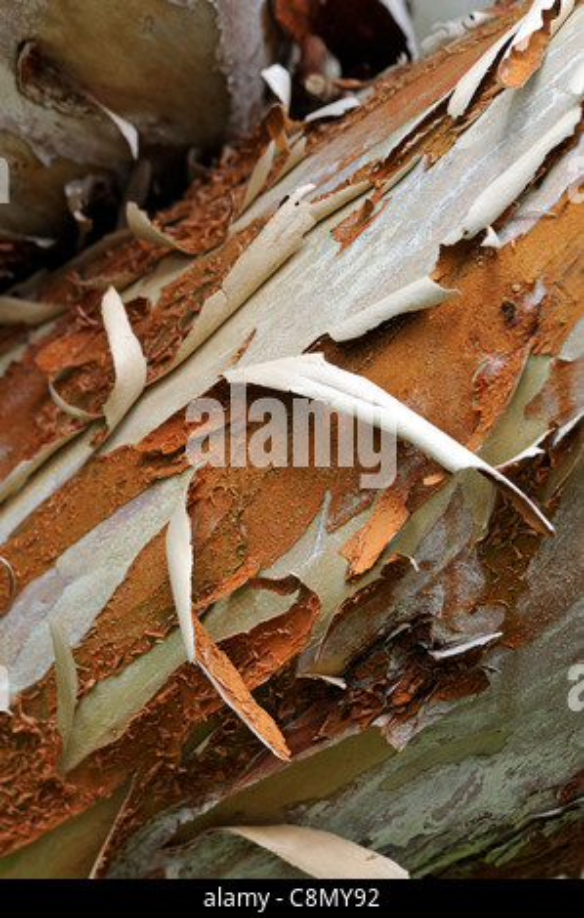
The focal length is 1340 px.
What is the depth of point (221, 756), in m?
0.530
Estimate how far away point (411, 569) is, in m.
0.505
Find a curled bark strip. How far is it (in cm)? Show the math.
Location: (381, 417)
Endpoints: (233, 370), (553, 530)
Apparent size = √((553 - 233)² + (530 - 370)²) = 358 px
Actual size ≈ 13.3 cm
Distance = focal length · actual size / apparent size = 1340 · 13.3 / 358 = 49.8 cm
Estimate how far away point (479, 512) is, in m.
0.496
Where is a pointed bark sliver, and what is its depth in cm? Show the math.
Location: (206, 643)
Endpoints: (170, 520), (284, 760)
Apparent size = √((284 - 170)² + (760 - 520)²) = 266 px
Actual size ≈ 10.2 cm
Distance = focal length · actual size / apparent size = 1340 · 10.2 / 266 = 51.4 cm
